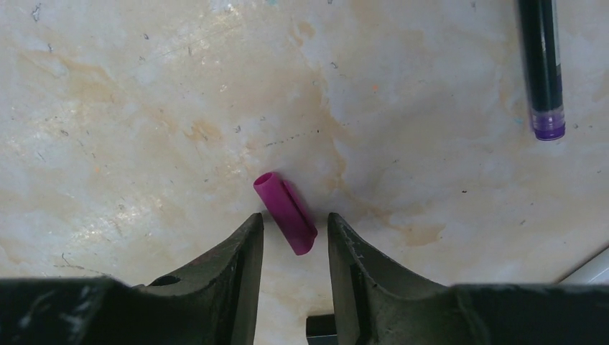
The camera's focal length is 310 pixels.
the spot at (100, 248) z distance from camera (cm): 16.8
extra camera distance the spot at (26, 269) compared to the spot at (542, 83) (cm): 6.9
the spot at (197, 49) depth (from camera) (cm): 11.6
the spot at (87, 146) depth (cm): 13.8
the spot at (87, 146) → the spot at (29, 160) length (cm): 3.2
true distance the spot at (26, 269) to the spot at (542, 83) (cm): 27.1
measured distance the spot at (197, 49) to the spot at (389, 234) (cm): 11.9
